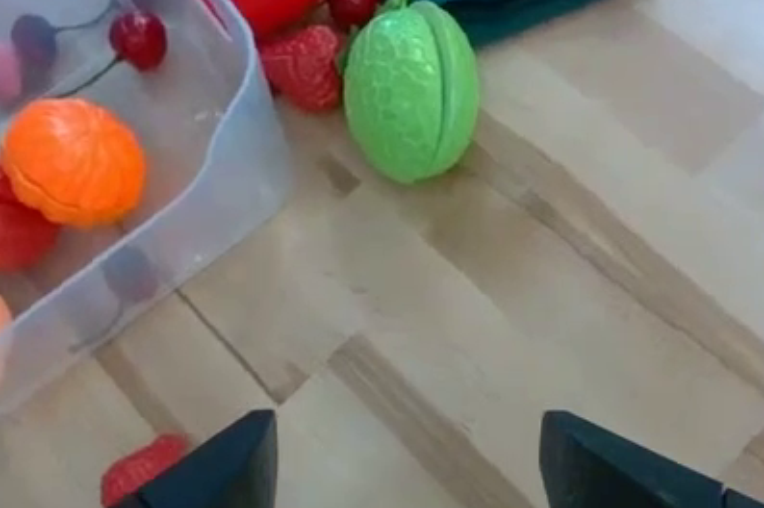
**Question:** how far sideways is the red strawberry at (299, 56) from the tool tip
(in cm) Roughly is fine.
**Answer:** Close to 4 centimeters to the left.

**Question:** how far sideways is the small cherry at (135, 31) from the tool tip
(in cm) Roughly is fine.
**Answer:** Close to 11 centimeters to the left.

**Question:** how far sideways is the orange ball at (72, 151) from the tool tip
(in cm) Roughly is fine.
**Answer:** Close to 12 centimeters to the left.

**Question:** How far up or down in the gripper frame must the TCP shift to be aligned with the red strawberry at (299, 56) in cm? Roughly is fine.
**Answer:** Around 7 centimeters up, I think.

**Question:** Tell me whether the hand should shift up or down, as the wrist camera sees it, to point at the round lime-green toy fruit.
**Answer:** Head up to aim at the round lime-green toy fruit.

**Question:** From the tips of the fingers, how far forward along the approach axis is the orange ball at (72, 151) in cm? Roughly is fine.
**Answer:** About 14 centimeters along the axis.

**Question:** How much more forward travel do the fingers need to be level with the red strawberry at (299, 56) in cm? Roughly is fine.
**Answer:** About 17 centimeters, forward only.

